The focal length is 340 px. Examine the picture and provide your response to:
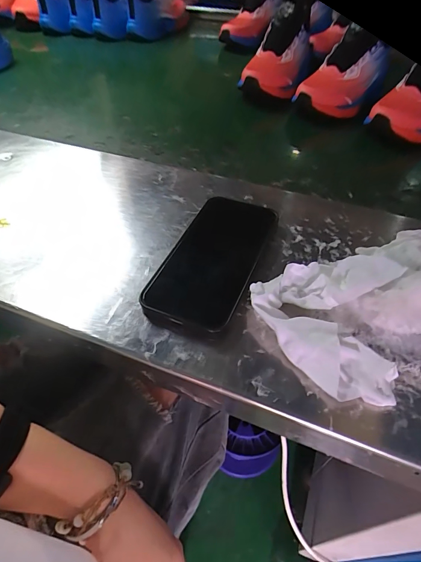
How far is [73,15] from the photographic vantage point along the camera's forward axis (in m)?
0.823

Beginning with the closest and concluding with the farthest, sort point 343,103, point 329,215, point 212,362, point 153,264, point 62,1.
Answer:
point 212,362, point 153,264, point 329,215, point 343,103, point 62,1

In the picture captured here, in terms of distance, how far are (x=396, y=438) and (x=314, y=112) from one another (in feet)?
1.703

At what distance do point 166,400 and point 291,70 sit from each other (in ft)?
2.005

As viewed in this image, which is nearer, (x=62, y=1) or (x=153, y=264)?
(x=153, y=264)

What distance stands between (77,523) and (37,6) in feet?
3.484

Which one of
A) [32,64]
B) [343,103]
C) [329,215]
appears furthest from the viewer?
[32,64]

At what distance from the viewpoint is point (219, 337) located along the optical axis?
0.250 m

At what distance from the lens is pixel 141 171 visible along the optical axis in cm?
40.0

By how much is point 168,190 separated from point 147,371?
0.207 metres

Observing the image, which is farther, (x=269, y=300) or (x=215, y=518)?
(x=215, y=518)

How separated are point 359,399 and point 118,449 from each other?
0.729 ft

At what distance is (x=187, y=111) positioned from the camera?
35.07 inches

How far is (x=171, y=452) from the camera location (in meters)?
0.352

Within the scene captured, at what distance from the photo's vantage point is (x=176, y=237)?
1.060 ft

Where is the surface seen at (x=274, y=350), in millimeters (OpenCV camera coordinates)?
(46, 50, 243)

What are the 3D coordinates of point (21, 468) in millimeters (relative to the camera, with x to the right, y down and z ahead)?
(-130, 129, 234)

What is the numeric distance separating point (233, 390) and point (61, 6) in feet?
3.362

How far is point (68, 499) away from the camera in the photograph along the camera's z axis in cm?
24.2

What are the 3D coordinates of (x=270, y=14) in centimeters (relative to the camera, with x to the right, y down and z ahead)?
(13.5, -60.7, 77.1)

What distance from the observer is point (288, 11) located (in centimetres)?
58.2

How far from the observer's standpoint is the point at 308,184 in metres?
0.444

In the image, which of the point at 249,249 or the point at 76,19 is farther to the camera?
the point at 76,19
